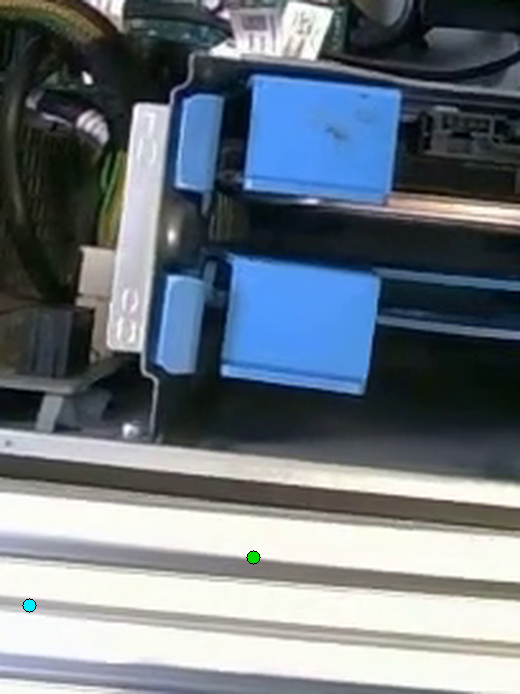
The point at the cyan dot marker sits 36.0 centimetres from the camera.
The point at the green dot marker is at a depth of 35.2 centimetres.
